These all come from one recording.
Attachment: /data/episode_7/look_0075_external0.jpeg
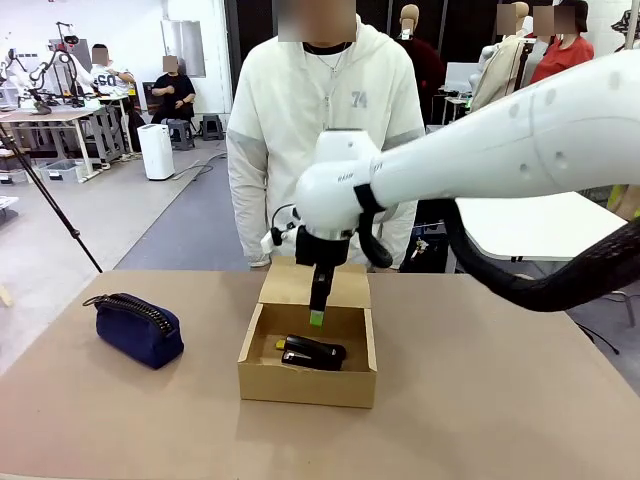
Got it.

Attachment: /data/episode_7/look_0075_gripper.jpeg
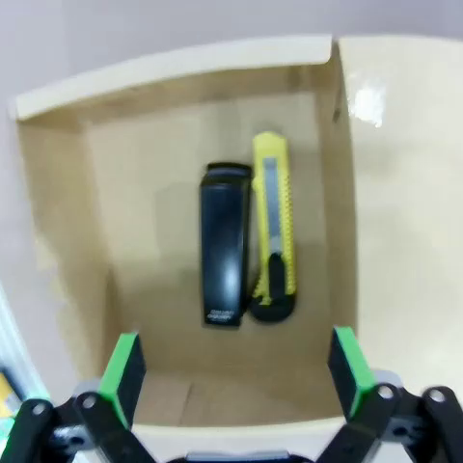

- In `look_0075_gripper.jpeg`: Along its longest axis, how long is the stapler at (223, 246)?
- The maximum extent of the stapler at (223, 246) is roughly 11.8 centimeters.
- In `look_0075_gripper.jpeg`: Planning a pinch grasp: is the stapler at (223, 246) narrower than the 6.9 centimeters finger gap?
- yes
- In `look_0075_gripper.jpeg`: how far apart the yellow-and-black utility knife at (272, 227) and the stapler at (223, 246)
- Measured point to point, the yellow-and-black utility knife at (272, 227) and the stapler at (223, 246) are 4.3 centimeters apart.
